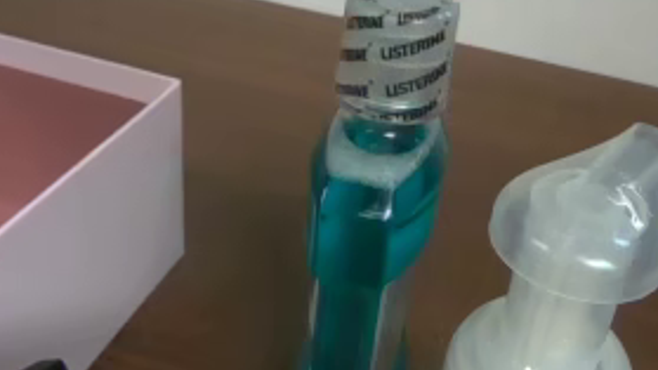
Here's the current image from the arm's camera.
- Could you tell me how far apart the point at (406, 208) and the point at (8, 15) really are?
A. 18 inches
B. 34 inches
- A.
- camera-to-point at (10, 15) minus camera-to-point at (406, 208)?
A. 15 inches
B. 29 inches
- A.
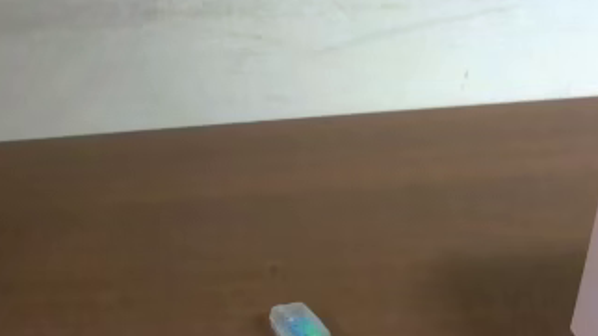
- Could you tell me how far apart the point at (244, 0) and the point at (62, 132) really are?
A. 4 inches
B. 1 inch
C. 2 inches
D. 9 inches
- D.
- camera-to-point at (244, 0) minus camera-to-point at (238, 205)?
A. 3 inches
B. 2 inches
- A.
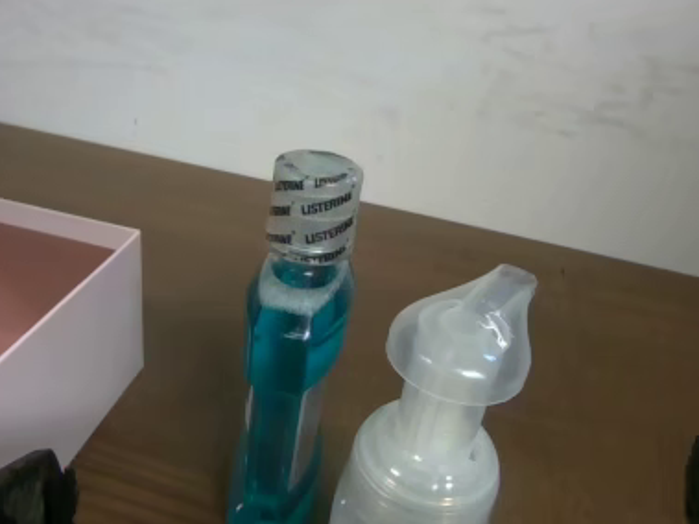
- Could you tell me how far apart the point at (6, 85) and the point at (0, 34) really are?
A. 1 inch
B. 2 inches
- B.
- camera-to-point at (6, 85) minus camera-to-point at (179, 408)?
A. 6 inches
B. 12 inches
- B.
